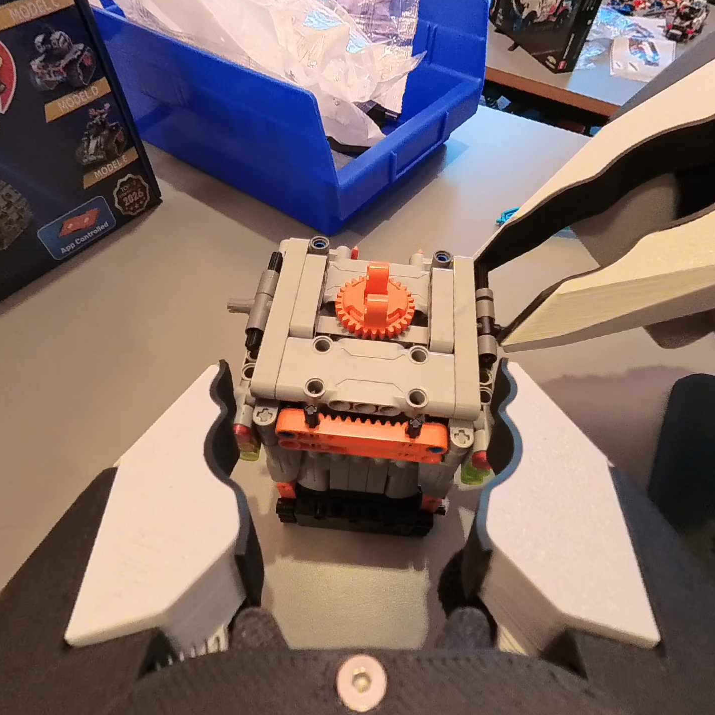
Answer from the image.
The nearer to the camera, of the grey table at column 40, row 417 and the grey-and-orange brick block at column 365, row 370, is the grey-and-orange brick block.
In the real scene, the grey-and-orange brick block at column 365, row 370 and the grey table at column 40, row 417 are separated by 21.5 centimeters, point to point.
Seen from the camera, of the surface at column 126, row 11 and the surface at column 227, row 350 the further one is the surface at column 126, row 11.
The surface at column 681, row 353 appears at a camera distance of 26.9 centimeters.
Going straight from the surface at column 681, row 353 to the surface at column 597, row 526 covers 26.6 centimeters.
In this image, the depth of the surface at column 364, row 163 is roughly 30.1 centimeters.
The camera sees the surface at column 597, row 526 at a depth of 7.0 centimeters.
